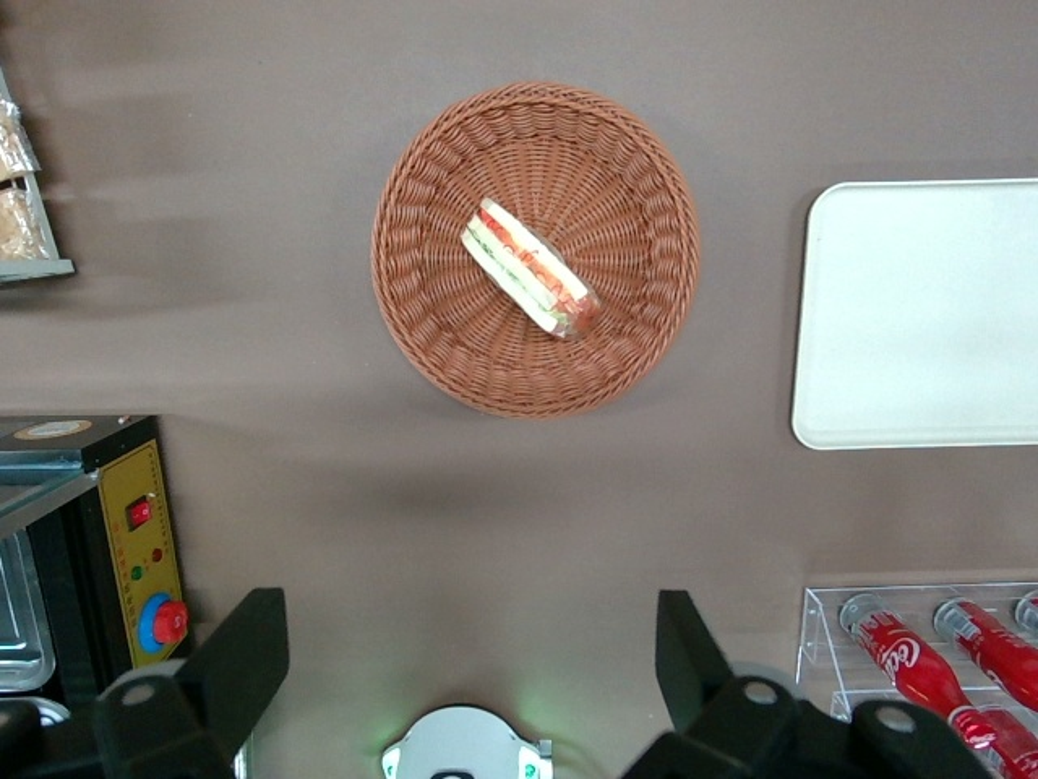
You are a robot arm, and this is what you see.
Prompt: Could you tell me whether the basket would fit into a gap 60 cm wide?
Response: Yes

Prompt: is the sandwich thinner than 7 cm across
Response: Yes

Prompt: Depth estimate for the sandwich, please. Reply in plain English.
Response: The sandwich appears at a camera distance of 52.2 cm.

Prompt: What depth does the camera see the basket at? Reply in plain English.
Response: The camera sees the basket at a depth of 60.6 cm.

